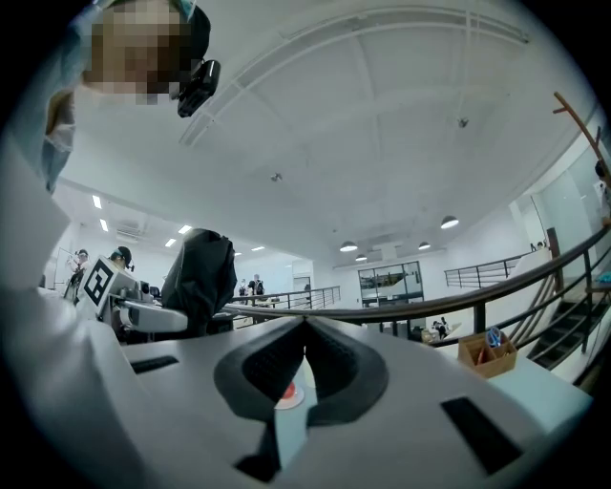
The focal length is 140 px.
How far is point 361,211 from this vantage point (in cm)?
451.5

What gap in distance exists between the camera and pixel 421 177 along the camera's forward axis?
9.995ft

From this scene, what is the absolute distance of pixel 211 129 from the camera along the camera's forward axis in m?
1.733

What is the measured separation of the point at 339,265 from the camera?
6.515 m

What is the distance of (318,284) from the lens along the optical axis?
5.711 meters

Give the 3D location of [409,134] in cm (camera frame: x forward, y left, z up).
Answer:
(204.6, -200.0, 216.5)

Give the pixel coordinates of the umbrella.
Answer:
(200, 277)

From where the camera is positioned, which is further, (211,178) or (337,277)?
(337,277)

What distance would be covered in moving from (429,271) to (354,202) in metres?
5.265

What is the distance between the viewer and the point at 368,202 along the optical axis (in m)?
4.140

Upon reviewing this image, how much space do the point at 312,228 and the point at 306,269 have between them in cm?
174.1

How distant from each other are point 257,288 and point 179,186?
3561 mm

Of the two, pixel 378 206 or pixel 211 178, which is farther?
pixel 378 206

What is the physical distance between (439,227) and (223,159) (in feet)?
26.639

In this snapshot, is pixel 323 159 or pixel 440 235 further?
pixel 440 235

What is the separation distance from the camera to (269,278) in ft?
19.412

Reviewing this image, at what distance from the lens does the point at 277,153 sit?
97.73 inches

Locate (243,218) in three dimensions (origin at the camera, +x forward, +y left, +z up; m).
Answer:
(2.957, 1.372, 0.575)
